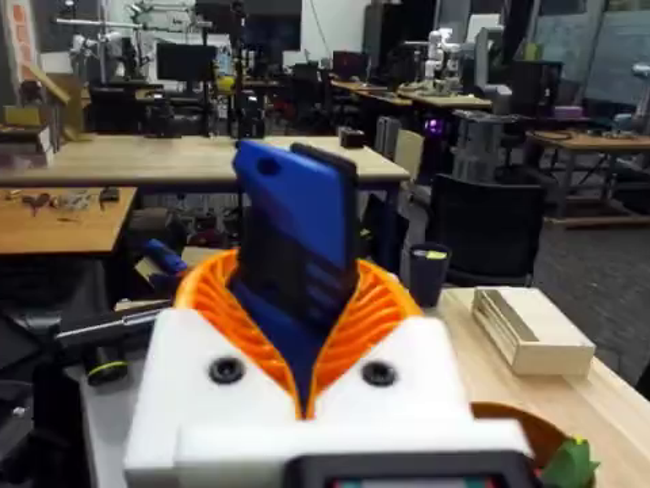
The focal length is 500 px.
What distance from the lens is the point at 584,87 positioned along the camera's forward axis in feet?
17.106

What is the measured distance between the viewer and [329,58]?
18.851 ft

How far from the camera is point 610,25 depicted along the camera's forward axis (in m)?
4.998

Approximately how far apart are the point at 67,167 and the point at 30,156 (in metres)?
0.228

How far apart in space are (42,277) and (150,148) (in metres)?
1.870

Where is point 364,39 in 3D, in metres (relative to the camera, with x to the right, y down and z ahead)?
(0.461, -2.401, 5.831)

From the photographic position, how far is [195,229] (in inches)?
105.03

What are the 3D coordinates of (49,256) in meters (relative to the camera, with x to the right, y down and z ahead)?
(-0.832, 0.039, 1.440)

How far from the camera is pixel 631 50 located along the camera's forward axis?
4.858m

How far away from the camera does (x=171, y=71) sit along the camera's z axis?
4.176m

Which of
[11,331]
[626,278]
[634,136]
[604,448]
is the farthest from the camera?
[634,136]

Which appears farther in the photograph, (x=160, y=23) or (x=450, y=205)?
(x=160, y=23)

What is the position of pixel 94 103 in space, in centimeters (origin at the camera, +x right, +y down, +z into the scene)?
(-179.5, -109.2, 371.4)

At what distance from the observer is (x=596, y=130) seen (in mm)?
4604

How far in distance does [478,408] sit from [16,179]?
2514 millimetres

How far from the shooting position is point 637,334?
8.490ft

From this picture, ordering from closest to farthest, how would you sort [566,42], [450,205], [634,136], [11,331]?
[11,331] → [450,205] → [634,136] → [566,42]

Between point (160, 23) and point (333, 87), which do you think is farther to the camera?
point (333, 87)

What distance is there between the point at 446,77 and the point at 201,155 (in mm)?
2987

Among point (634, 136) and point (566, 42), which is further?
point (566, 42)

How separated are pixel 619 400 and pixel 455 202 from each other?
126.4 cm

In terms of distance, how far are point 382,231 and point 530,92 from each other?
2.593m

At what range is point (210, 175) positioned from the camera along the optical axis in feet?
8.470
